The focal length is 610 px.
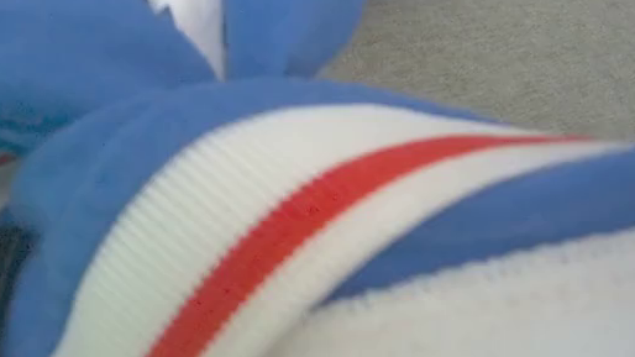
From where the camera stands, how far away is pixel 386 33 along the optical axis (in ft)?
0.68

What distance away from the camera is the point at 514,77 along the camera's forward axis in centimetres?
21.9

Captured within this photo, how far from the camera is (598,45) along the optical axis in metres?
0.26

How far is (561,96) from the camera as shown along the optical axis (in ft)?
0.73
